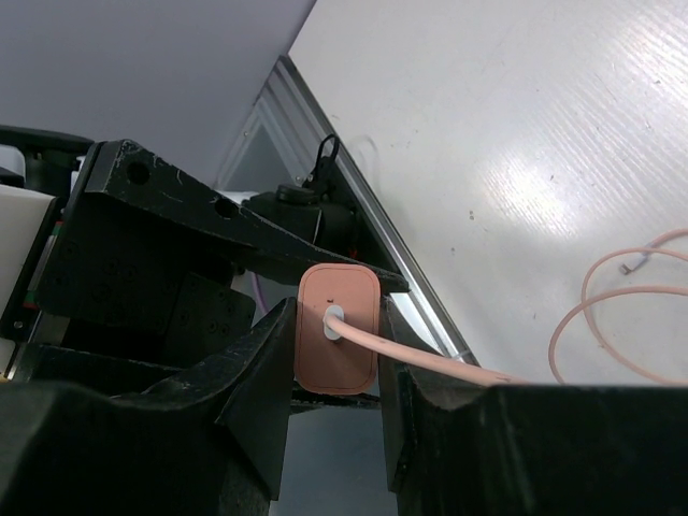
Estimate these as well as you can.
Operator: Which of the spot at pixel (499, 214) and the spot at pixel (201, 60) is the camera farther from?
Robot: the spot at pixel (201, 60)
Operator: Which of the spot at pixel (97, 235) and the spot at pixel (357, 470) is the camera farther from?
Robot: the spot at pixel (357, 470)
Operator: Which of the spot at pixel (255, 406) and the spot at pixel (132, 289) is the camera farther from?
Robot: the spot at pixel (132, 289)
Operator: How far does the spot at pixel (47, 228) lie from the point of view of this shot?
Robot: 13.9 centimeters
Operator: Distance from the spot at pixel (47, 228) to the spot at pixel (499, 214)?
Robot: 36.0 centimeters
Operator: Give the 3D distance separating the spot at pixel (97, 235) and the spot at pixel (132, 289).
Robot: 2.3 centimeters
